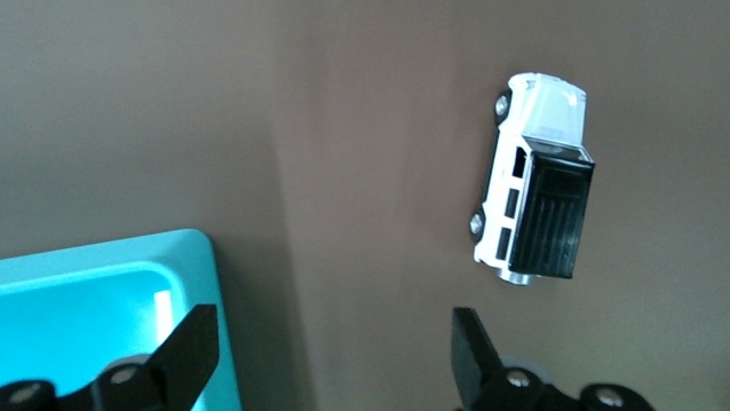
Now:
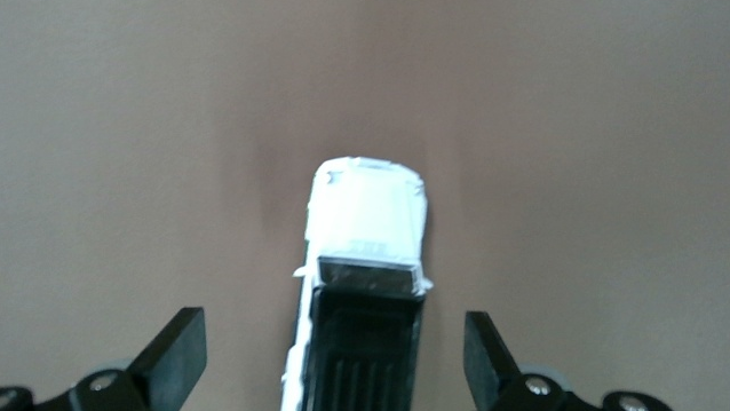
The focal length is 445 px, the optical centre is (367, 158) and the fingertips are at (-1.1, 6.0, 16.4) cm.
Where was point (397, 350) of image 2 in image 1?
[577, 196]
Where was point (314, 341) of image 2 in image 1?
[529, 185]
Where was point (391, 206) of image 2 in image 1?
[567, 107]
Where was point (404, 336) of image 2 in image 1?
[582, 187]
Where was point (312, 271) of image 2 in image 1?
[516, 145]
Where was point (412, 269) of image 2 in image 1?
[580, 150]
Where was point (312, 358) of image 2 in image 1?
[528, 195]
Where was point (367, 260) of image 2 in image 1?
[551, 141]
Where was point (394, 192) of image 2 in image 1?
[568, 98]
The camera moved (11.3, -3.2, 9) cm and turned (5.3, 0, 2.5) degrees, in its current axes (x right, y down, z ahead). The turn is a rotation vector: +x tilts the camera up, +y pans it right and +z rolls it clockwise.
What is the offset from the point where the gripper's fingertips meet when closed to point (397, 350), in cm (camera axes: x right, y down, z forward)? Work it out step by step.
Same point in image 1: (577, 196)
Lens distortion: small
Corrected for the turn = (577, 196) rotated by (-5.3, 0, -2.5) degrees = (582, 229)
Shift in x = 582 - 397 = 185 px
Pixels from centre = 582 - 367 = 215 px
Depth = (focal length * move right - pixels from centre * move ahead) / shift = (445 * 11.3 - 215 * 9) / 185 = (5028.5 - 1935) / 185 = 3093.5 / 185 = 16.7 cm
Right of the camera = (x - centre x) * depth / focal length = (397 - 367) * 16.7 / 445 = 1.1 cm
Down from the camera = (y - centre y) * depth / focal length = (350 - 158) * 16.7 / 445 = 7.2 cm
Offset = (right, down, depth) - fingertips = (1.1, 7.2, 16.7) - (-1.1, 6.0, 16.4) = (2.2, 1.2, 0.3) cm
If I closed now, would that point be between the fingertips? maybe
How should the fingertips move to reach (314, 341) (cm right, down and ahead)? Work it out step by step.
Same point in image 1: (529, 185)
Lens distortion: small
Corrected for the turn = (529, 185) rotated by (-5.3, 0, -2.5) degrees = (532, 219)
Shift in x = 532 - 314 = 218 px
Pixels from centre = 532 - 367 = 165 px
Depth = (focal length * move right - pixels from centre * move ahead) / shift = (445 * 11.3 - 165 * 9) / 218 = (5028.5 - 1485) / 218 = 3543.5 / 218 = 16.3 cm
Right of the camera = (x - centre x) * depth / focal length = (314 - 367) * 16.3 / 445 = -1.9 cm
Down from the camera = (y - centre y) * depth / focal length = (341 - 158) * 16.3 / 445 = 6.7 cm
Offset = (right, down, depth) - fingertips = (-1.9, 6.7, 16.3) - (-1.1, 6.0, 16.4) = (-0.8, 0.7, -0.1) cm
If I closed now, would that point be between the fingertips? yes
